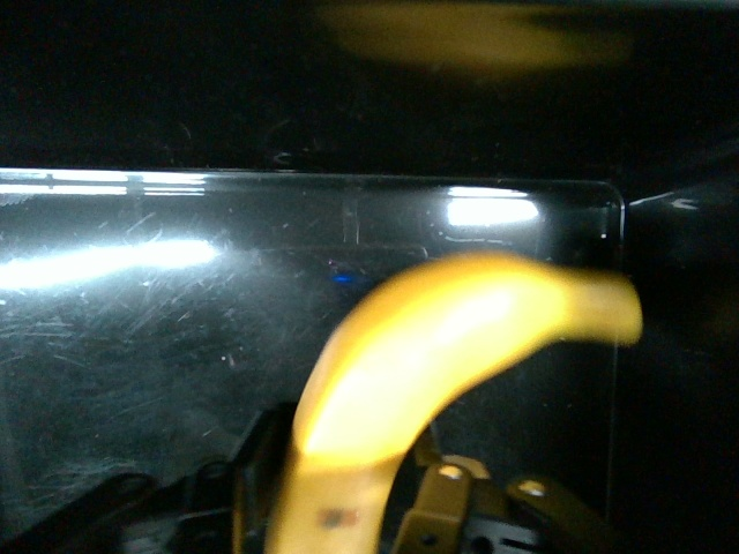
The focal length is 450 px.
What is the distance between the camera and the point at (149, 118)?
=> ~10.9cm
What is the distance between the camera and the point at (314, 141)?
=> ~12.4cm
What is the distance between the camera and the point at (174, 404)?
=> ~16.0cm
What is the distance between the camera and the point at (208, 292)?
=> ~15.8cm
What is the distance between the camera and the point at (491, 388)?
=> ~16.2cm
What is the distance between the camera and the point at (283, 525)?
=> ~12.7cm
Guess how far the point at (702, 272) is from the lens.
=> ~12.6cm
